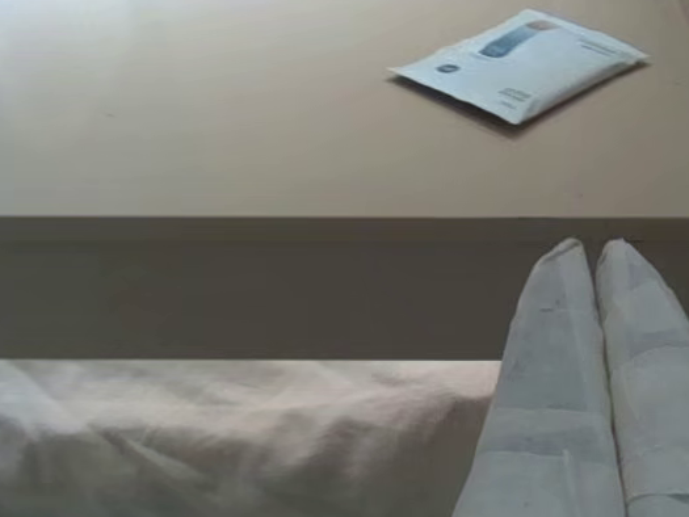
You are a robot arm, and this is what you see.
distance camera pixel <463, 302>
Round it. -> It's roughly 44 centimetres from the lens.
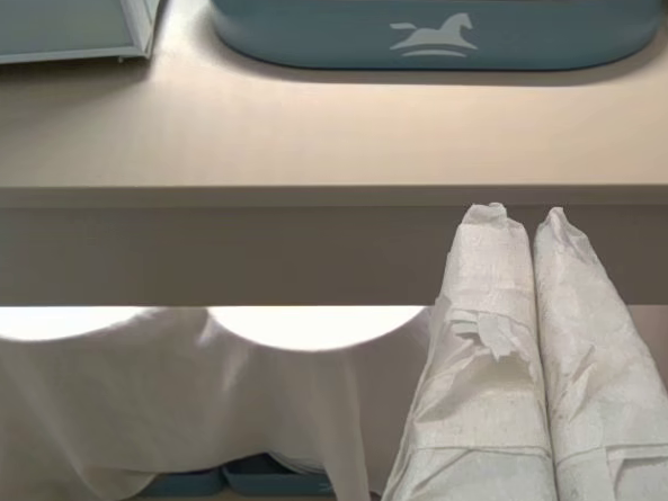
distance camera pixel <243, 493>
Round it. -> It's roughly 81 centimetres from the lens.
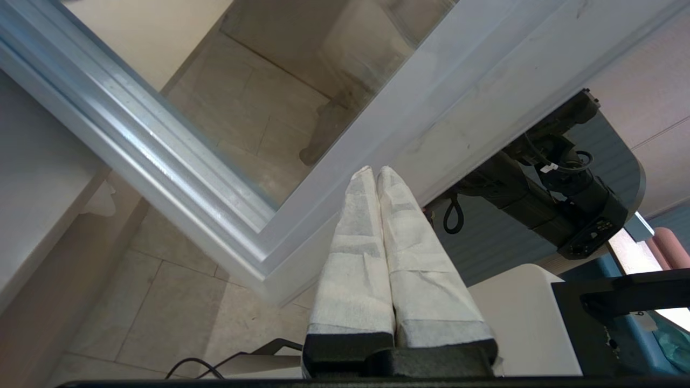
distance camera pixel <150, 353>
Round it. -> It's roughly 100 centimetres from the lens.
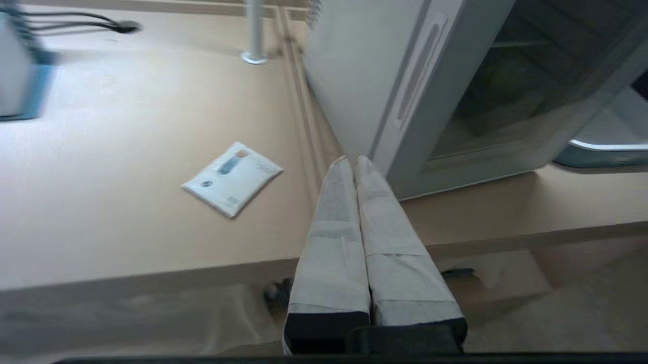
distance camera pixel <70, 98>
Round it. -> It's roughly 58 centimetres from the lens.
